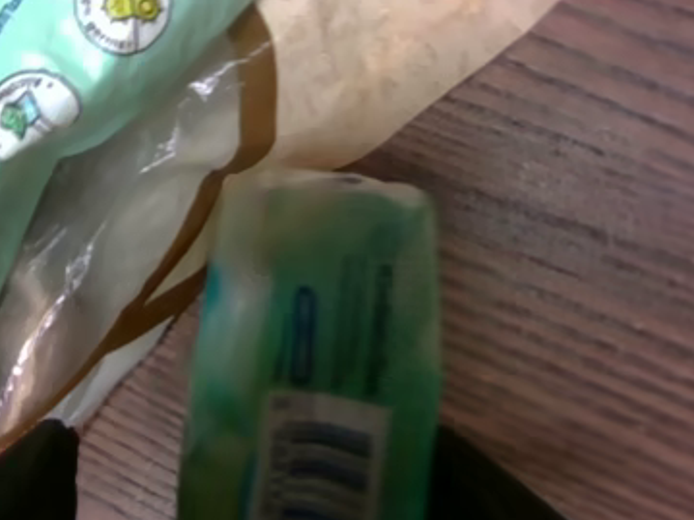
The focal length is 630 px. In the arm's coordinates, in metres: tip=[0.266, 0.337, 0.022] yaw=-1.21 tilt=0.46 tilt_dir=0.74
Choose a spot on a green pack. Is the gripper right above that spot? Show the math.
Green pack: pixel (316, 372)
Where the gripper would land: (261, 455)
Error right in the picture ≈ 0.010 m
Error up in the picture ≈ 0.017 m
Picture right, in the arm's axes = (cos(yaw), sin(yaw)) = (cos(-1.21), sin(-1.21)) = (0.353, -0.936)
Picture up, in the arm's axes = (-sin(yaw), cos(yaw)) = (0.936, 0.353)
Move = error right * picture right + error up * picture up = 0.010 * (0.353, -0.936) + 0.017 * (0.936, 0.353) = (0.019, -0.003) m
Goal = tip + move = (0.266, 0.337) + (0.019, -0.003) = (0.285, 0.334) m
Distance to move = sqrt(0.019^2 + (-0.003)^2) = 0.019 m
Lined up (within 0.02 m)? 0.019 < 0.02, so yes
